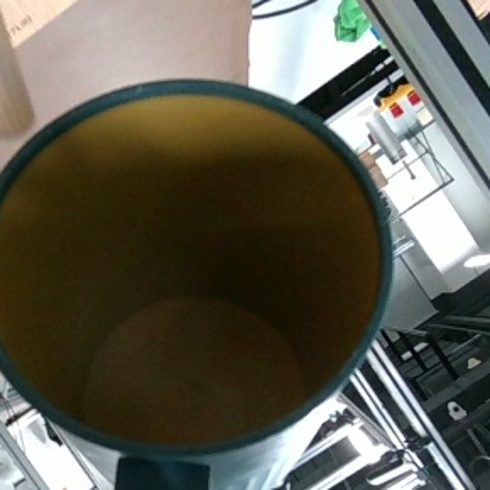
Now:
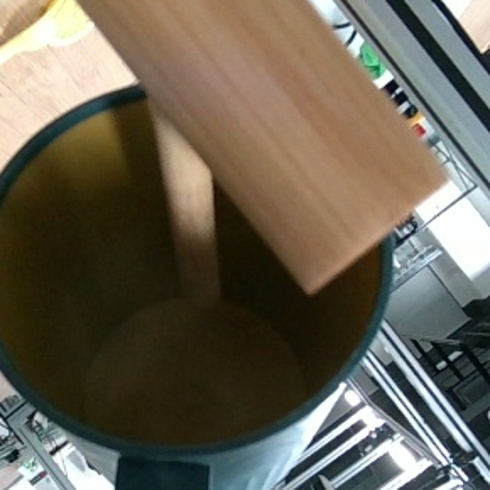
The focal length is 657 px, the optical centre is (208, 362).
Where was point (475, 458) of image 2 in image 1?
[430, 444]
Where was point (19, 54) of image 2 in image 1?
out of view
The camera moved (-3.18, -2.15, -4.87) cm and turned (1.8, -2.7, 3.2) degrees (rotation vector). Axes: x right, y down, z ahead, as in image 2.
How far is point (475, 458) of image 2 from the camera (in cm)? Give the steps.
In image 1: (430, 444)
Lens distortion: small
With the camera's turn undone = (430, 444) rotated by (-1.8, 2.7, -3.2) degrees = (471, 453)
Parallax in y = 453 - 458 = -5 px, too small to triangulate
Estimated depth ≈ 168.5 cm
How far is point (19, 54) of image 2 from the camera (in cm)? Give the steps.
In image 1: out of view, so can't triangulate
Estimated depth ≈ 49.1 cm
